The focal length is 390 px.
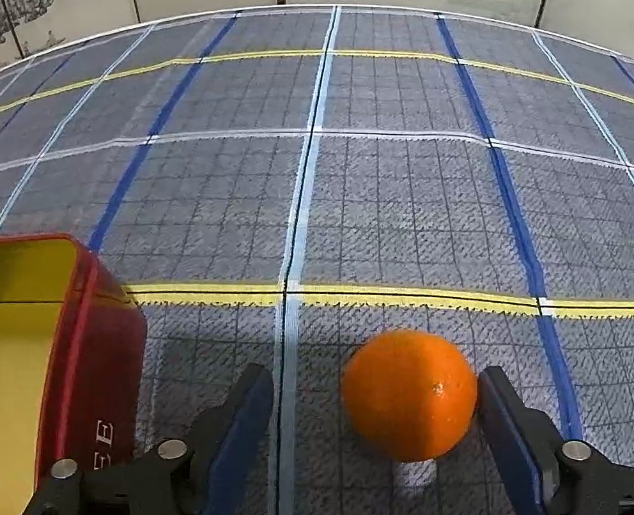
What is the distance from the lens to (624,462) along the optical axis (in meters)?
0.100

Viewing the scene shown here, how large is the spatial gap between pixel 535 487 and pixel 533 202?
0.509 ft

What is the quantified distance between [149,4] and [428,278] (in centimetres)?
102.2

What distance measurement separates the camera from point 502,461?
0.268ft

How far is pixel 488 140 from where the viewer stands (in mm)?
208

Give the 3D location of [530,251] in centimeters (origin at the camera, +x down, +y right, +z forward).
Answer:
(-0.3, 9.7, 16.0)

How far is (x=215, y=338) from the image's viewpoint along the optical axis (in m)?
0.146

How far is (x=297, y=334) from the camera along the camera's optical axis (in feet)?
0.476

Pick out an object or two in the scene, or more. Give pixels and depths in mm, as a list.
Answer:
- orange (411, 394): 98 mm
- blue-grey tablecloth (371, 192): 186 mm
- red tin (71, 322): 100 mm

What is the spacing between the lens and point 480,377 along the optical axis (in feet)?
0.349

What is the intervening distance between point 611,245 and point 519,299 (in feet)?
0.233

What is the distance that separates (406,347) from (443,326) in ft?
0.141

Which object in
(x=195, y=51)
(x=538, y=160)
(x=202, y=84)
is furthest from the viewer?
(x=195, y=51)

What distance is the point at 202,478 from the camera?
0.230ft

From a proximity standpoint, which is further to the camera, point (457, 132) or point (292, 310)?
point (457, 132)

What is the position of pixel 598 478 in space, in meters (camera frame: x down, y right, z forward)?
(0.045, 0.055, 0.055)

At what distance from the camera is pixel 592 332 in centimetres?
13.4

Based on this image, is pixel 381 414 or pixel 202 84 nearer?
pixel 381 414
